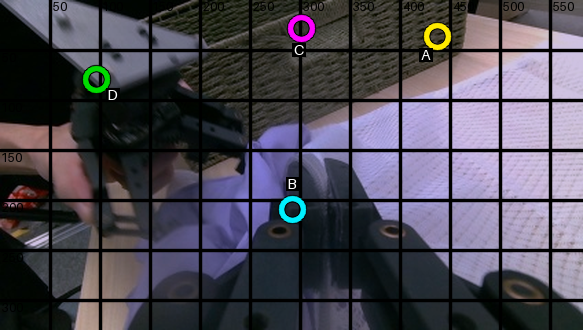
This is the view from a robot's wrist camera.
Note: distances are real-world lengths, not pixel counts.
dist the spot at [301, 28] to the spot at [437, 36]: 0.177 m
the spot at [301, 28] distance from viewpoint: 0.298 m
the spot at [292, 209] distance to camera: 0.078 m
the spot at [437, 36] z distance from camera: 0.357 m
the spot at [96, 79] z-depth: 0.138 m
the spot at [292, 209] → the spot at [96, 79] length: 0.120 m
